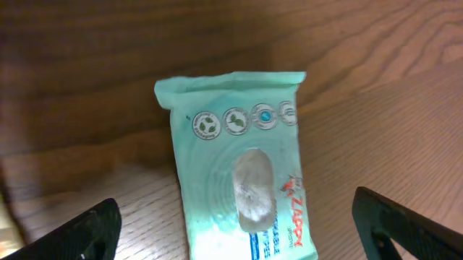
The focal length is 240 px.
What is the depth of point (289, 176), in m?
0.129
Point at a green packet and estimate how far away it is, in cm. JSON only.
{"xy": [234, 118], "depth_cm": 12.0}
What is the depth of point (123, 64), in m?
0.124
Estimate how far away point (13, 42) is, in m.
0.104
